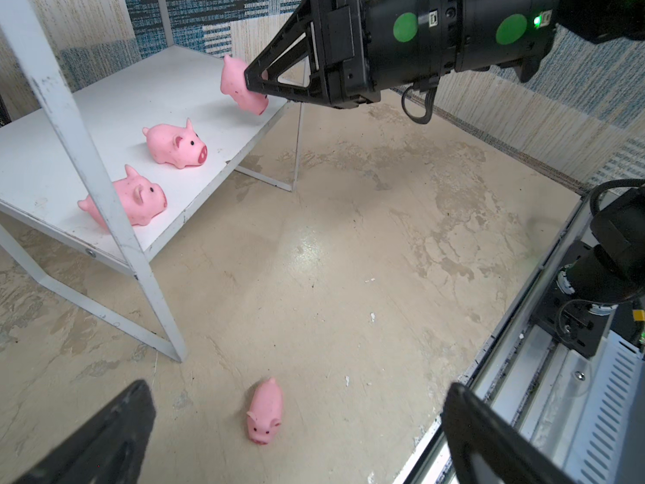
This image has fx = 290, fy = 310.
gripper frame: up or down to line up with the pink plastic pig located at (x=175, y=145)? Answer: up
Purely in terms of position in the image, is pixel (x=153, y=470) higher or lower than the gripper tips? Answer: lower
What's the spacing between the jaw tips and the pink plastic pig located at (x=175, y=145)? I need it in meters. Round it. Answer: approximately 0.21 m
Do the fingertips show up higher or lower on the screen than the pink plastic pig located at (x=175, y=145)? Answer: lower
